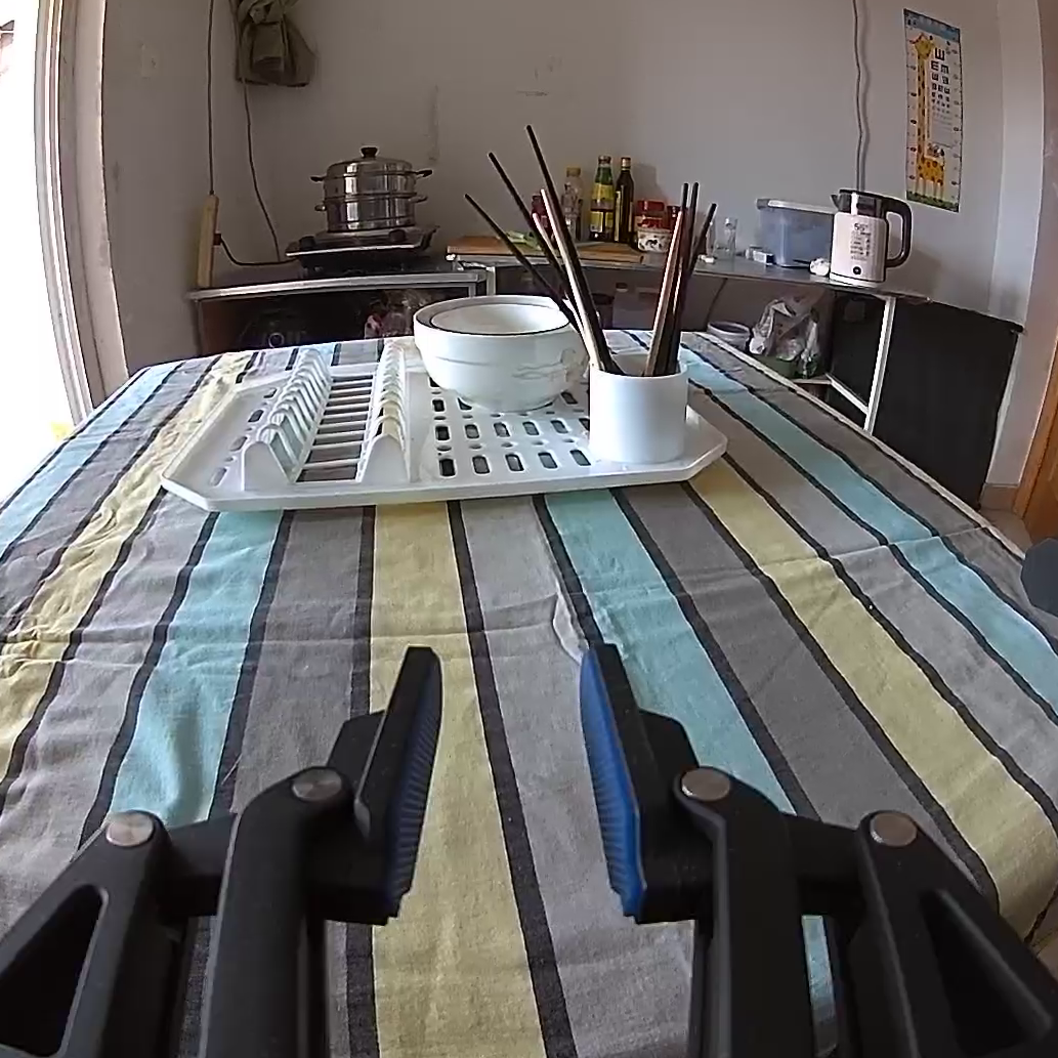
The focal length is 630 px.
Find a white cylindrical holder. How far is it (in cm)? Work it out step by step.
Location: (638, 414)
Edges: (589, 407), (686, 411)
Size in the image = sqrt((686 - 589)**2 + (411 - 407)**2) = 97 px
Physical size ~ 6.5 cm
Depth = focal length * physical size / size in the image = 630 * 6.5 / 97 = 42.2 cm
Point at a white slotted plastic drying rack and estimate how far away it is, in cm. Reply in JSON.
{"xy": [320, 432], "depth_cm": 47.7}
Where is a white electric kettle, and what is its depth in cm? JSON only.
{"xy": [860, 257], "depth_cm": 125.2}
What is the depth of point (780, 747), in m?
0.21
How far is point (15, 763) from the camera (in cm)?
18.4
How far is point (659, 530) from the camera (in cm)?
35.9
